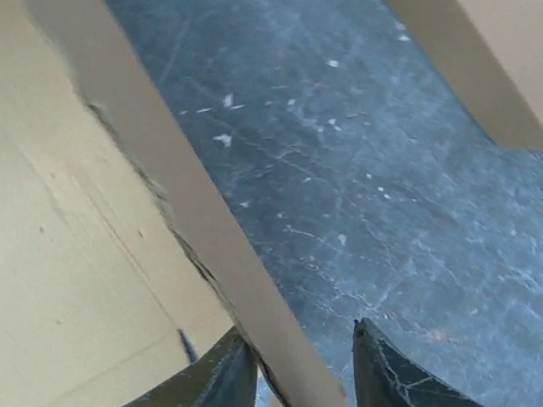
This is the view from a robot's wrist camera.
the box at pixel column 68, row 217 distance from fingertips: 243mm
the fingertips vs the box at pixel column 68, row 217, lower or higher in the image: lower
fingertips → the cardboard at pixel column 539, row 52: 251mm
